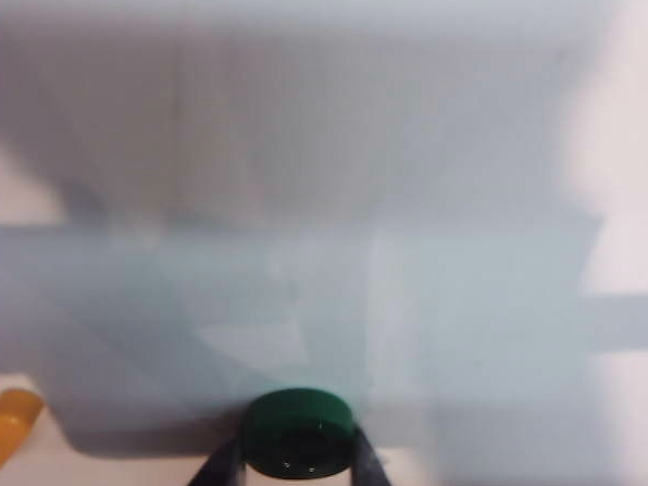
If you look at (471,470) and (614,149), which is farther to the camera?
(471,470)

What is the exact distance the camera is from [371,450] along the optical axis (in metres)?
0.09

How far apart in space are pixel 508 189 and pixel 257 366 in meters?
0.05

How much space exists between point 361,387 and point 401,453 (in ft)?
0.07

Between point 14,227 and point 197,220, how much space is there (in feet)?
0.07

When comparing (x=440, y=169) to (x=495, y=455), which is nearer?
(x=440, y=169)

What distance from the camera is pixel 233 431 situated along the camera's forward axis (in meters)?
0.09

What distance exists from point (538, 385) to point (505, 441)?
0.056 ft

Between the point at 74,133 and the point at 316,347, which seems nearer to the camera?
the point at 74,133

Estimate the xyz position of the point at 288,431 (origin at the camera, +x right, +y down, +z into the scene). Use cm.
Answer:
(-0.6, 3.3, 8.6)

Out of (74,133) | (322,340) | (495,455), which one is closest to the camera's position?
(74,133)

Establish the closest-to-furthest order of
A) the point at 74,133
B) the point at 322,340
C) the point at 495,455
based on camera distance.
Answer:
1. the point at 74,133
2. the point at 322,340
3. the point at 495,455

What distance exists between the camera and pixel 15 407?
8.3cm

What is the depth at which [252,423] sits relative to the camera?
8.6cm

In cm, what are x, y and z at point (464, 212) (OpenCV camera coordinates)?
(1.9, -0.4, 6.5)

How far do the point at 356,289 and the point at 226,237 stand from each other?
0.02 metres

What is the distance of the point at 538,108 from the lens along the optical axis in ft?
0.18

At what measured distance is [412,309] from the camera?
0.245ft

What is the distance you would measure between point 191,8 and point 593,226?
5.7 cm

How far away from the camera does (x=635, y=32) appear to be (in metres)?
0.05

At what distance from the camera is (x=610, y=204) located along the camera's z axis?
2.54 inches

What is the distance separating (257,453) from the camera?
0.09 m

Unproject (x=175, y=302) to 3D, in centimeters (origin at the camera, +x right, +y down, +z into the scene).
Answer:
(-2.1, 0.9, 7.2)
